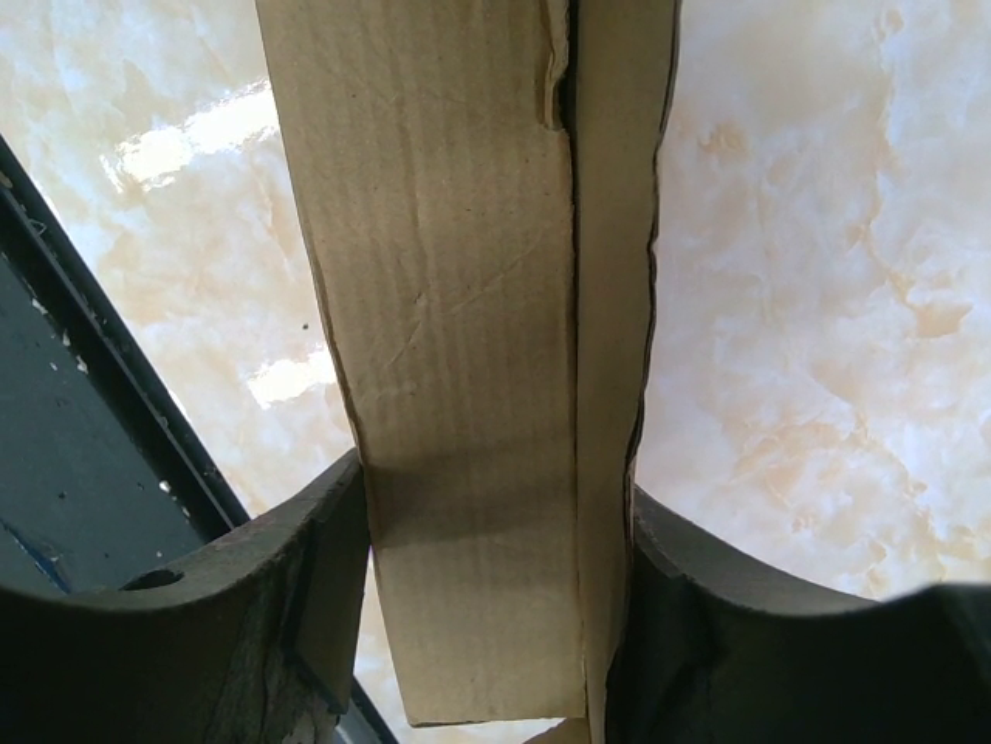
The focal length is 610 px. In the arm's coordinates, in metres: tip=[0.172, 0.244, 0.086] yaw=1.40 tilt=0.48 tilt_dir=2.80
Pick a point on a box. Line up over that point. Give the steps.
Box: at (465, 310)
Going straight down, the gripper lands at: (480, 459)
Gap right in the picture ≈ -0.004 m
Gap up in the picture ≈ 0.043 m
Picture right, in the arm's axes = (cos(yaw), sin(yaw)) = (cos(1.40), sin(1.40)) = (0.170, 0.985)
Picture up, in the arm's axes = (-sin(yaw), cos(yaw)) = (-0.985, 0.170)
Move = gap right × picture right + gap up × picture up = -0.004 × (0.170, 0.985) + 0.043 × (-0.985, 0.170) = (-0.043, 0.003) m
Target = tip + move = (0.172, 0.244) + (-0.043, 0.003) = (0.129, 0.247) m
Length of the move = √((-0.043)² + 0.003²) = 0.043 m
Lined up before moving (within 0.02 m)? 0.043 ≥ 0.02, so no
